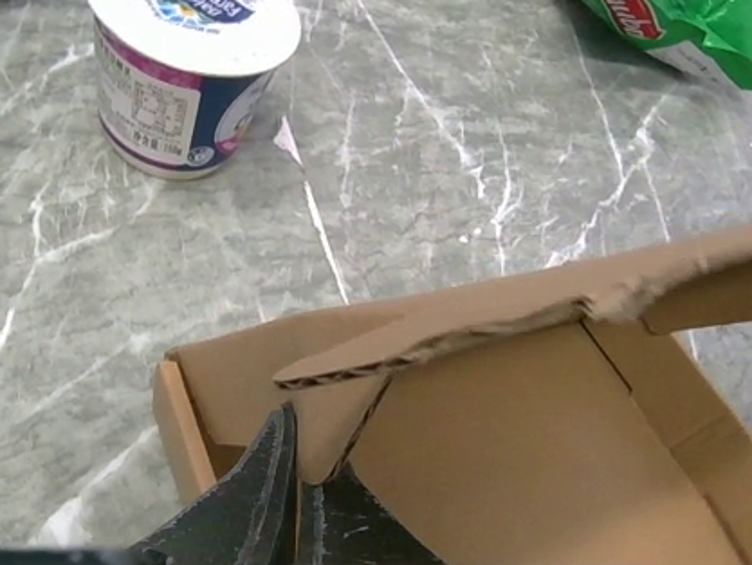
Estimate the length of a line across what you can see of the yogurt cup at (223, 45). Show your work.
True size ≈ 6.8 cm
Edges: (97, 60), (300, 37)
Size in pixels = √((300 − 97)² + (60 − 37)²) = 204 px
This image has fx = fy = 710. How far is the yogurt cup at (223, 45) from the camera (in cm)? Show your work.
Distance = focal length × true size / size in pixels = 710 × 6.8 / 204 = 23.7 cm
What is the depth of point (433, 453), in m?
0.250
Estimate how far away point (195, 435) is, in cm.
18.8
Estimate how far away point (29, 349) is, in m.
0.225
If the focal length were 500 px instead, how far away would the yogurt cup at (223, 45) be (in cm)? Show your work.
Distance = focal length × true size / size in pixels = 500 × 6.8 / 204 = 16.7 cm
